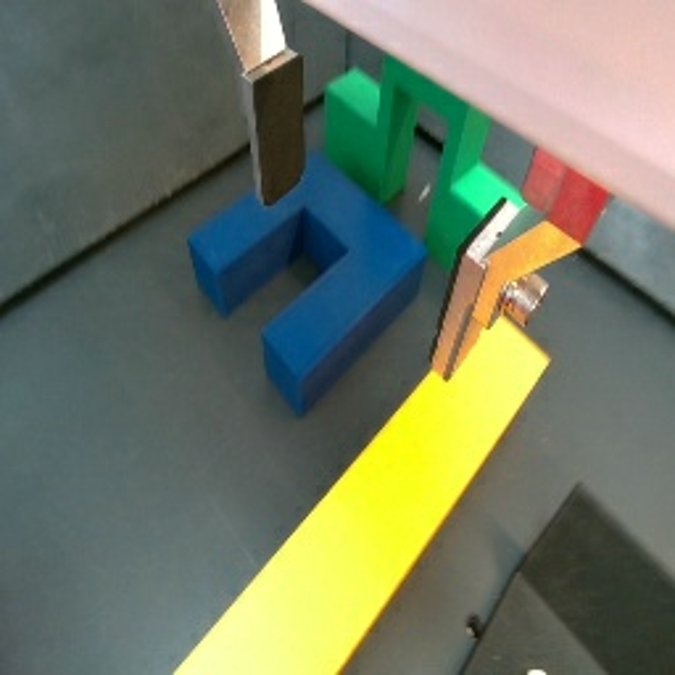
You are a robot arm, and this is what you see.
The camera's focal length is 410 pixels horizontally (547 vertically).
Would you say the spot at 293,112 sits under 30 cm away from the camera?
yes
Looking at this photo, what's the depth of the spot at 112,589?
about 18.0 cm
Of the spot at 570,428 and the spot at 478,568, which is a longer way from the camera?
the spot at 570,428
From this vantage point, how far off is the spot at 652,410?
about 23.2 cm
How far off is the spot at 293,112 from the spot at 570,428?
about 19.0 cm
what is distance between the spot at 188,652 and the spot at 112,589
about 4.1 cm
